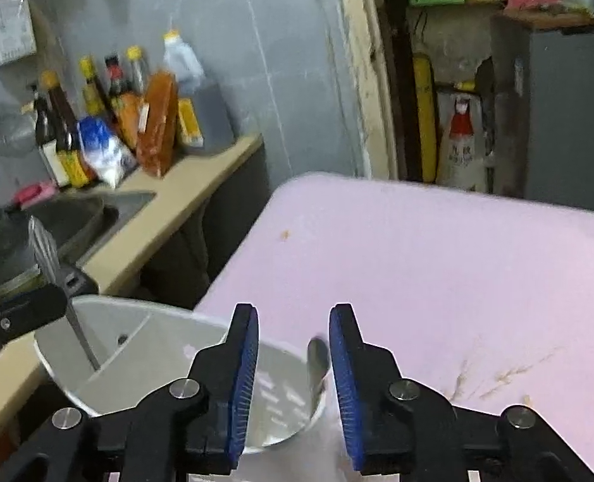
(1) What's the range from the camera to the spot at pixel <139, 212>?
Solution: It's roughly 23.6in from the lens.
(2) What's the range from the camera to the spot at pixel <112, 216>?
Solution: It's roughly 24.0in from the lens.
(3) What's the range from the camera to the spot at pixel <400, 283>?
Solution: It's roughly 13.6in from the lens.
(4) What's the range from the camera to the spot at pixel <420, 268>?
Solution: It's roughly 14.0in from the lens.
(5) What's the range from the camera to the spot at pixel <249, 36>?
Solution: It's roughly 25.5in from the lens.
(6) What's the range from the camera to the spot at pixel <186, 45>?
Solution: It's roughly 25.0in from the lens.
